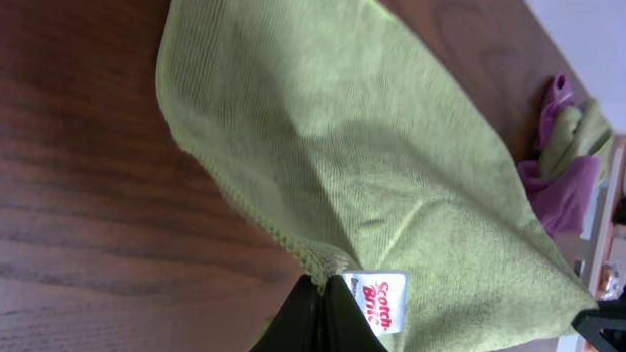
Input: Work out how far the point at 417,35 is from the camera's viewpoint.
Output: The camera is 288 mm from the point at 417,35.
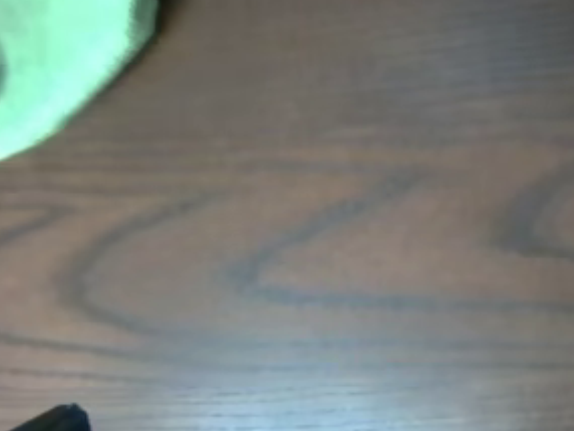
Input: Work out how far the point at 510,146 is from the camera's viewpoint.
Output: The camera is 301 mm from the point at 510,146.
